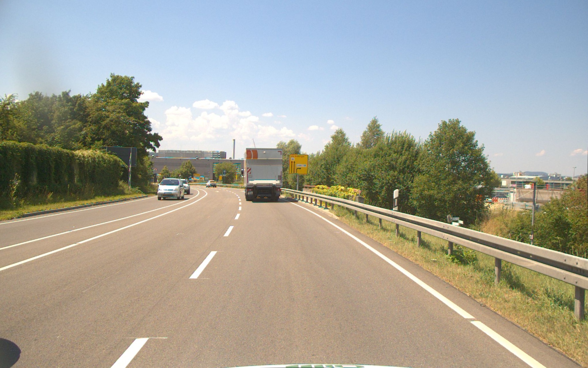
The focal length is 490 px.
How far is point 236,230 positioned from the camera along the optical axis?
15000mm

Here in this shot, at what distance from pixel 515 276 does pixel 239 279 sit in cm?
415

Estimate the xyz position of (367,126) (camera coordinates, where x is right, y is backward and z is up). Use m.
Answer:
(8.55, -62.12, 6.51)

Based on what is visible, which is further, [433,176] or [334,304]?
[433,176]

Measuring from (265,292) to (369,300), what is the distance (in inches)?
54.8

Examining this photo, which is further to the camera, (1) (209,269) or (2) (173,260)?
(2) (173,260)

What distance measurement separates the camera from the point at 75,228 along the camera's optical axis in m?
15.2

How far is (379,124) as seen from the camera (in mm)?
61217

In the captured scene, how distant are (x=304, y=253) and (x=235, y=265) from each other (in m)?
2.05

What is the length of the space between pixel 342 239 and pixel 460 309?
6853 mm

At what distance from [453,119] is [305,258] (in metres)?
31.2

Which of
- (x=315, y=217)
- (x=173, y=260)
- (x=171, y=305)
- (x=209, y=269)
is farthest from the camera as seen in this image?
(x=315, y=217)

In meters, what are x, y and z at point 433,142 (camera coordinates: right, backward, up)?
(10.39, -38.23, 2.85)

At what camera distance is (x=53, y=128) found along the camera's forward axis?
42.1 meters

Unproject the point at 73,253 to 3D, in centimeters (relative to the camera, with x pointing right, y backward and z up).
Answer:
(-462, -1013, -141)

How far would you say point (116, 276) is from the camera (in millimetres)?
7669

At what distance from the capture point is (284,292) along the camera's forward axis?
6853 mm

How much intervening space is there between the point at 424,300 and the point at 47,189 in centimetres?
2773

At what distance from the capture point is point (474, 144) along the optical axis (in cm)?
3789

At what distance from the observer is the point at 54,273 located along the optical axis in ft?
26.7

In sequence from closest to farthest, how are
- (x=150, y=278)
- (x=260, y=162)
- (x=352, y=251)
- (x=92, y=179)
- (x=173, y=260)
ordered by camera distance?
1. (x=150, y=278)
2. (x=173, y=260)
3. (x=352, y=251)
4. (x=260, y=162)
5. (x=92, y=179)

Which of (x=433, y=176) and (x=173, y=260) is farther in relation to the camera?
(x=433, y=176)

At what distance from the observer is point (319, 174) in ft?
222
